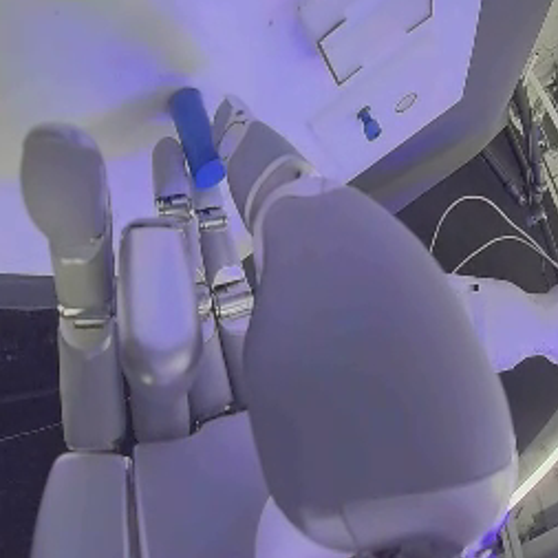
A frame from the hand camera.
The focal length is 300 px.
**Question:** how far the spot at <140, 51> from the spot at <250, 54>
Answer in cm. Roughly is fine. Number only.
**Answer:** 6

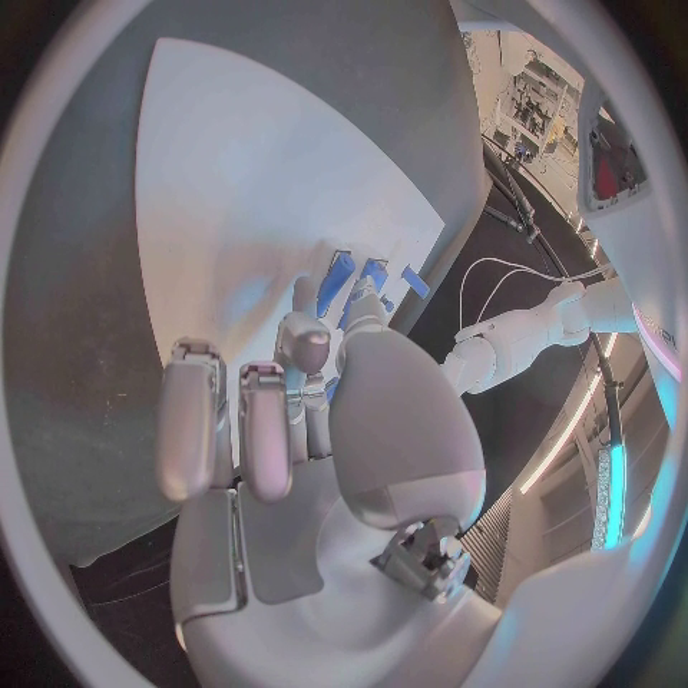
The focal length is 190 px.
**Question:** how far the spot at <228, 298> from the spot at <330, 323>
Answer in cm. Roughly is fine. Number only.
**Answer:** 11

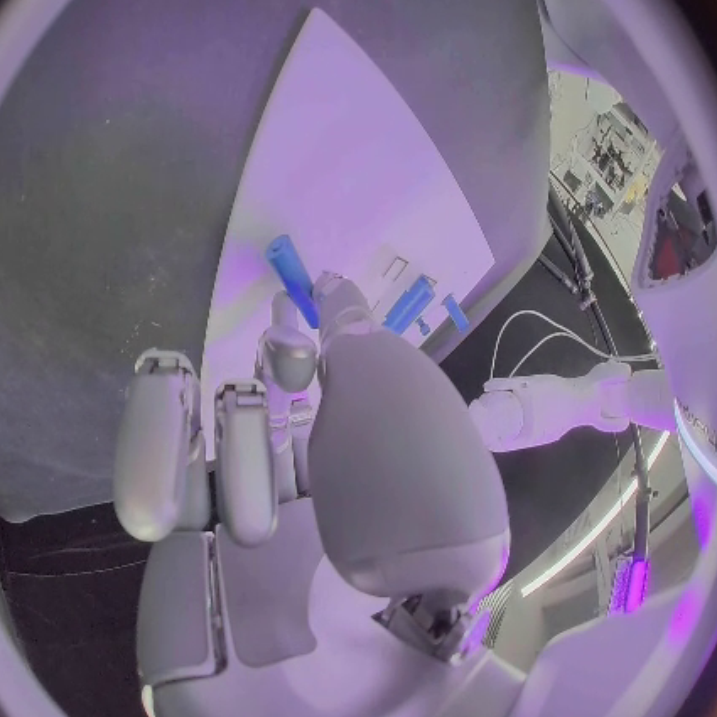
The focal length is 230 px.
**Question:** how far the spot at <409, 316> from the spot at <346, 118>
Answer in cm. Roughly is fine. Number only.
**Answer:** 15

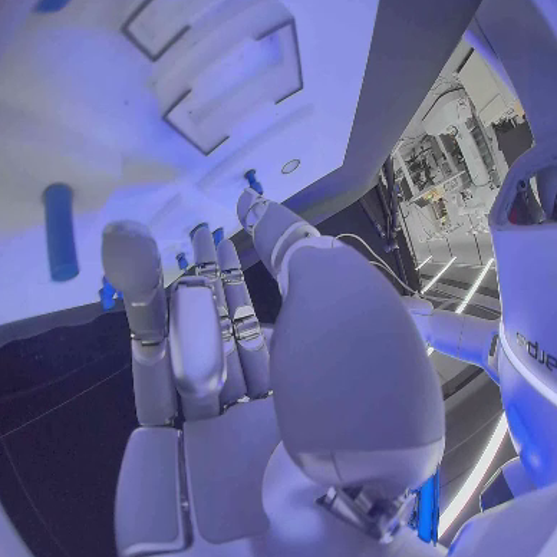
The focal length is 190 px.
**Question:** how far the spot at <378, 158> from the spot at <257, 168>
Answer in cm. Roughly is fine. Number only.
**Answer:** 31

